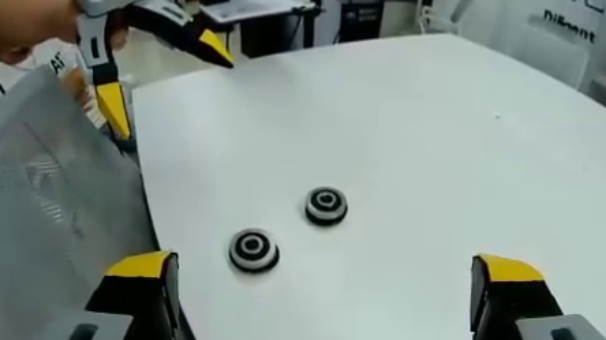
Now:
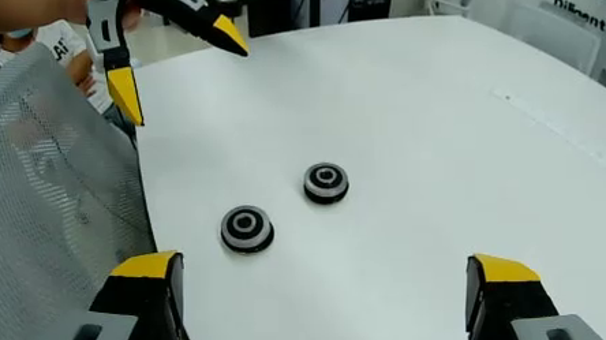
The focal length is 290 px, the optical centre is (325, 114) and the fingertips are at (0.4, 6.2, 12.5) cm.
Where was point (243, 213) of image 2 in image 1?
[250, 236]
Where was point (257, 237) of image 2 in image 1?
[264, 258]
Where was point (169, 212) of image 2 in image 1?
[176, 232]
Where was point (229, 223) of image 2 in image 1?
[238, 245]
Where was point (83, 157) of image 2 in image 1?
[83, 175]
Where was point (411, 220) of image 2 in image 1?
[408, 239]
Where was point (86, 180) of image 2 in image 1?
[87, 198]
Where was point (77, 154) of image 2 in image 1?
[76, 172]
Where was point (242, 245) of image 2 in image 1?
[250, 265]
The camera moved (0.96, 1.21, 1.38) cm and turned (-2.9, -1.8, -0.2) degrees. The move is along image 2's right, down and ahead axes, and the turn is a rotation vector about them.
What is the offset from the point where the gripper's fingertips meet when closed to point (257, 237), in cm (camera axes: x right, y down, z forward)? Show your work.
Match in image 1: (264, 258)
Lens distortion: large, but it mostly cancels out here
Corrected for the turn = (264, 258) rotated by (2.9, 1.8, 0.2) degrees = (274, 239)
Parallax in x = 274 − 257 = 17 px
Pixels from centre = 274 − 325 = -51 px
Depth = (focal length × move right − pixels from centre × move ahead) / parallax = (290 × 0.96 − (-51) × 1.38) / 17 = (278.4 − (-70.38)) / 17 = 348.78 / 17 = 20.5 cm
Right of the camera ≈ -5.2 cm
Down from the camera ≈ 9.5 cm
From the fingertips = (right, down, depth) − fingertips = (-5.2, 9.5, 20.5) − (0.4, 6.2, 12.5) = (-5.6, 3.3, 8.0) cm
Between the fingers? no
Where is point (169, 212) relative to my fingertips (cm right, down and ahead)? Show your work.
Match in image 1: (176, 232)
Lens distortion: too large to triangulate
Estimated depth ≈ 24.2 cm
Right of the camera ≈ -15.1 cm
Down from the camera ≈ 9.5 cm
From the fingertips = (right, down, depth) − fingertips = (-15.1, 9.5, 24.2) − (0.4, 6.2, 12.5) = (-15.5, 3.3, 11.7) cm
Between the fingers? no
